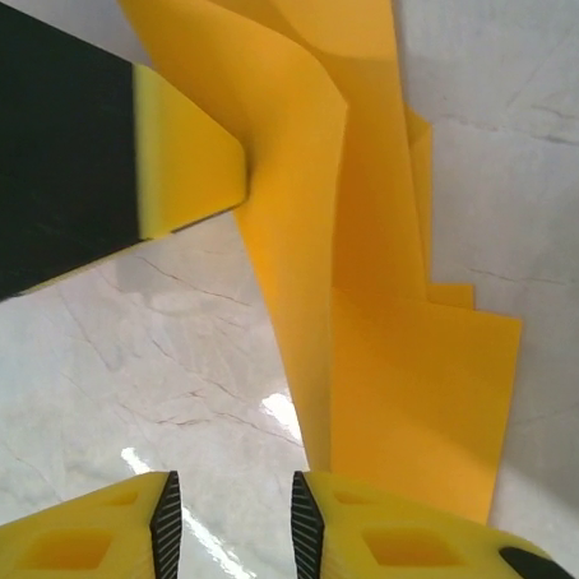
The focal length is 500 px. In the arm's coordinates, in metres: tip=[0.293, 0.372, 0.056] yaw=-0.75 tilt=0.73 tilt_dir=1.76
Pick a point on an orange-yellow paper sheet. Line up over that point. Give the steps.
Orange-yellow paper sheet: pixel (274, 69)
Going straight down, the gripper lands at: (324, 444)
Offset right in the picture ≈ -0.011 m
Offset up in the picture ≈ 0.091 m
Picture right, in the arm's axes = (cos(yaw), sin(yaw)) = (cos(-0.75), sin(-0.75)) = (0.732, -0.682)
Picture up, in the arm's axes = (-sin(yaw), cos(yaw)) = (0.682, 0.732)
Move = offset right * picture right + offset up * picture up = -0.011 * (0.732, -0.682) + 0.091 * (0.682, 0.732) = (0.054, 0.074) m
Goal = tip + move = (0.293, 0.372) + (0.054, 0.074) = (0.347, 0.446) m
Length of the move = sqrt(0.054^2 + 0.074^2) = 0.092 m
Lined up to begin with (within 0.02 m)? 0.092 >= 0.02, so no
